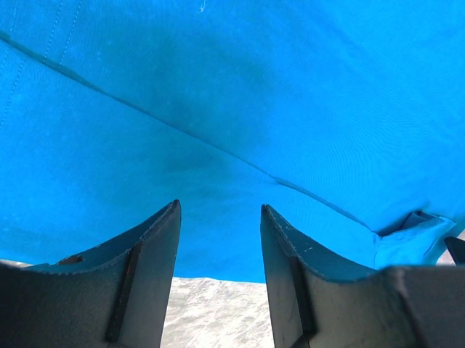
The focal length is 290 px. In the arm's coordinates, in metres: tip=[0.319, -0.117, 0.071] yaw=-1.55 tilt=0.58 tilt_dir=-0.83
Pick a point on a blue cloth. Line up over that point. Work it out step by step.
Blue cloth: pixel (318, 110)
Going straight down, the gripper lands at: (185, 162)
Gap right in the image ≈ 0.108 m
Gap up in the image ≈ 0.026 m
Image right, in the arm's axes = (cos(yaw), sin(yaw)) = (cos(-1.55), sin(-1.55)) = (0.021, -1.000)
Image up, in the arm's axes = (-sin(yaw), cos(yaw)) = (1.000, 0.021)
Move = gap right · image right + gap up · image up = 0.108 · (0.021, -1.000) + 0.026 · (1.000, 0.021) = (0.028, -0.107) m
Goal = tip + move = (0.319, -0.117) + (0.028, -0.107) = (0.347, -0.224) m
Distance to move = √(0.028² + (-0.107)²) = 0.111 m
Lined up to begin with (within 0.02 m)? 0.111 ≥ 0.02, so no
